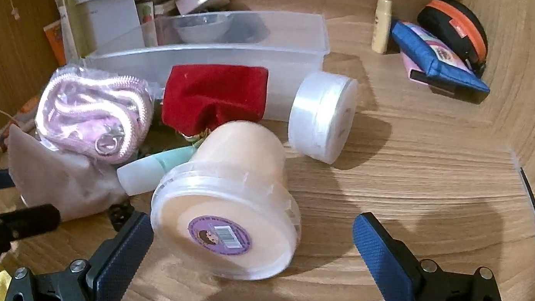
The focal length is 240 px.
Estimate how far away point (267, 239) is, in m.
0.092
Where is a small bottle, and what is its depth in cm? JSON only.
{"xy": [383, 9], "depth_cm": 30.4}
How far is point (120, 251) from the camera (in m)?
0.072
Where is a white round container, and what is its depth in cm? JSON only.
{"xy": [323, 110], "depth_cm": 14.0}
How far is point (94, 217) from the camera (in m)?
0.148
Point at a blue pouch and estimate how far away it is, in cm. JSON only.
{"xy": [430, 54], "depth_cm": 22.4}
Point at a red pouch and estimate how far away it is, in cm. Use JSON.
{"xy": [203, 96], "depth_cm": 16.0}
